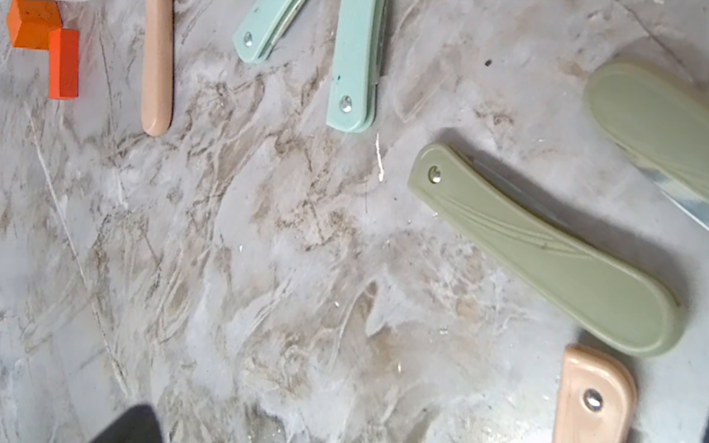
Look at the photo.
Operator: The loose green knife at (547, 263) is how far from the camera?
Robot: Around 16.5 centimeters
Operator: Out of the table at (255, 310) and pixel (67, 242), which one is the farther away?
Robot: Pixel (67, 242)
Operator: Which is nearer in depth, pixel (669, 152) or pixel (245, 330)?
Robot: Pixel (669, 152)
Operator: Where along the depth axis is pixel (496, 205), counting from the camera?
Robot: Around 17.7 centimeters
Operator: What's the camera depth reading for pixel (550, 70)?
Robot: Around 16.6 centimeters
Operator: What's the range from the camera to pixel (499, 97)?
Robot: Around 18.2 centimeters
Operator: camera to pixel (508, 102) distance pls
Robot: Around 17.9 centimeters
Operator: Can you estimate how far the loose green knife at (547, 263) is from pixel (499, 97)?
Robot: Around 5.4 centimeters
